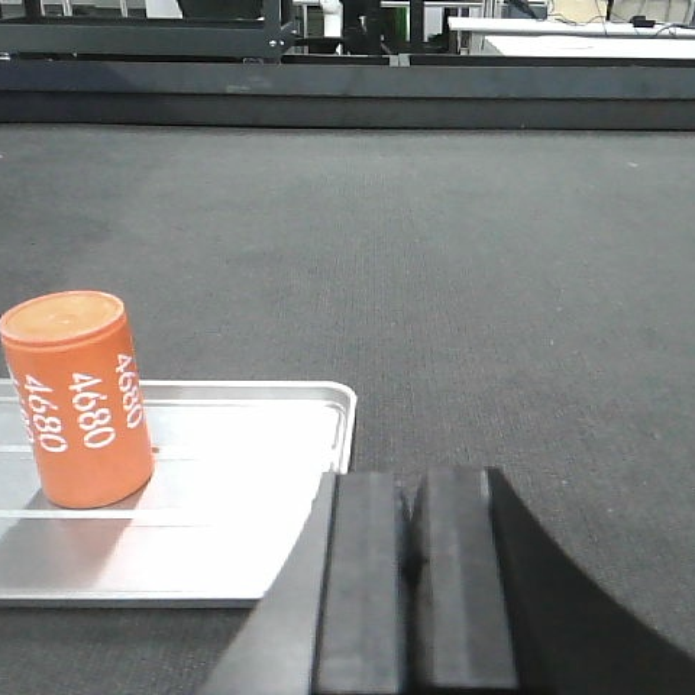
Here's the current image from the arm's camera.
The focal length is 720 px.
Could you tell me how long the orange capacitor is in the real world, in cm?
Answer:
Taking its longest dimension, the orange capacitor measures about 9.1 centimetres.
